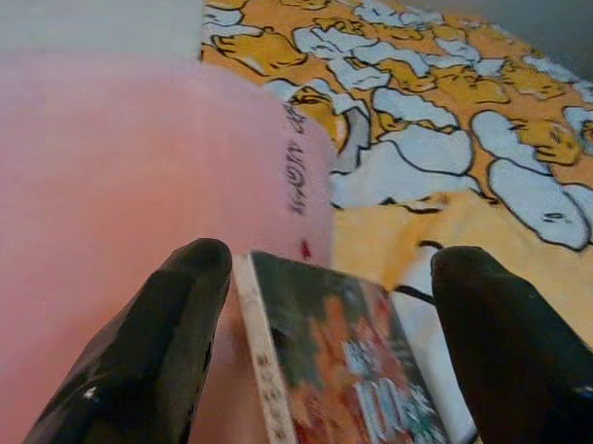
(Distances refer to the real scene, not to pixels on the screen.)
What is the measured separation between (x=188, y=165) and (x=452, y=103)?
51.4cm

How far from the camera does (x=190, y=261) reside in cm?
8.7

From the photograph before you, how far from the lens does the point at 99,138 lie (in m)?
0.181

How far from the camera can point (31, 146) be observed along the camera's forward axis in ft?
0.556

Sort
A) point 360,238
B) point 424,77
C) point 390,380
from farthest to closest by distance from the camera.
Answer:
point 424,77, point 360,238, point 390,380

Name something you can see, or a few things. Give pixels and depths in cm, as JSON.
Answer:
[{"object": "cover", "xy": [364, 388], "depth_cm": 17.1}]

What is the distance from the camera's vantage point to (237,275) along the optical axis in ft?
0.505

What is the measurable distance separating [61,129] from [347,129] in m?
0.344

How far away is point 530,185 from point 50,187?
18.76 inches

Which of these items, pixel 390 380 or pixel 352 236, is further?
pixel 352 236

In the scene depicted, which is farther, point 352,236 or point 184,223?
point 352,236

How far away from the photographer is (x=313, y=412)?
13.7 centimetres

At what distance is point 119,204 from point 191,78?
11.9 cm

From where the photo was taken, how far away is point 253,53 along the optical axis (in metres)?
0.582

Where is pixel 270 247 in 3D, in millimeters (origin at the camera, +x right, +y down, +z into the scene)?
(-11, 11, 175)

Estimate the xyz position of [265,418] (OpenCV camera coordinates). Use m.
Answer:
(-0.010, 0.064, 0.128)

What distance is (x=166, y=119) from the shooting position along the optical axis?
0.203 meters

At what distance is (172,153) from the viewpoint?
186mm
